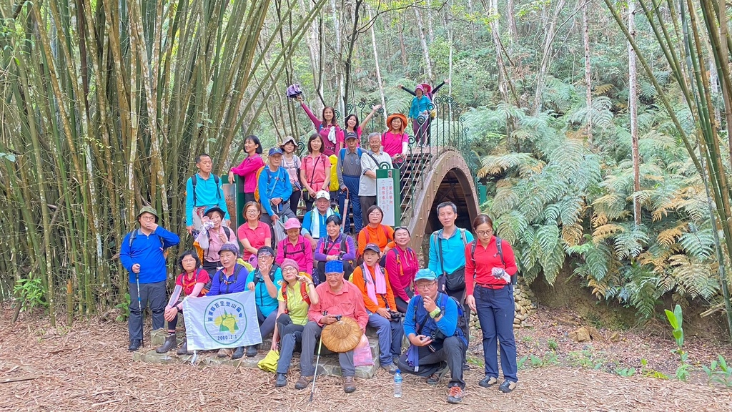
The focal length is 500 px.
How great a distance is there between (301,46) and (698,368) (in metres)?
13.5

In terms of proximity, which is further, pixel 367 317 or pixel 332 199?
pixel 332 199

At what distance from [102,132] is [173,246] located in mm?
1205

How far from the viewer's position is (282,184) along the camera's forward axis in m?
5.06

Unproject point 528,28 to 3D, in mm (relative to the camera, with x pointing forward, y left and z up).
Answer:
(17812, -5784, 6317)

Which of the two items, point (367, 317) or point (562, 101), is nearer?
point (367, 317)

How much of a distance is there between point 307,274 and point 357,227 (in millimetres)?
1500

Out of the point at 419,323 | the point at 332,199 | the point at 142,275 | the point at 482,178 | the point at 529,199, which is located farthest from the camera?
the point at 482,178

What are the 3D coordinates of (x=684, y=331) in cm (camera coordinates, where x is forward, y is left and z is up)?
(812, -517, -204)

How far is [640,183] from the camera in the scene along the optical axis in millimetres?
9172

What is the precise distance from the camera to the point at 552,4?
15953mm

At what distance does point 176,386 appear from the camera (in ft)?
12.0

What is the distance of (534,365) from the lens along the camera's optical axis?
4.59 meters

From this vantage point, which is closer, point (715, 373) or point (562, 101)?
point (715, 373)

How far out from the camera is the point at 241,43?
5.11 m

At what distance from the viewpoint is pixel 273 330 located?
4.18m

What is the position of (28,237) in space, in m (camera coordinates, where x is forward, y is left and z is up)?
(4.70, 3.16, -0.29)

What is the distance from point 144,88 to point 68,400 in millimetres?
2744

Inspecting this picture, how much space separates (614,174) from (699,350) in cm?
340

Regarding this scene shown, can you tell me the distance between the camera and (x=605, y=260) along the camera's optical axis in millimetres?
8734

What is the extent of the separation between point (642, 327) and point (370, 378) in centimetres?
655

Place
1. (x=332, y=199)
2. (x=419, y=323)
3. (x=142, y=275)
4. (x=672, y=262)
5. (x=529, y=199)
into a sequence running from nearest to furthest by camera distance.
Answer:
(x=419, y=323) < (x=142, y=275) < (x=332, y=199) < (x=672, y=262) < (x=529, y=199)

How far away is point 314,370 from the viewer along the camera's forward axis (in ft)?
12.3
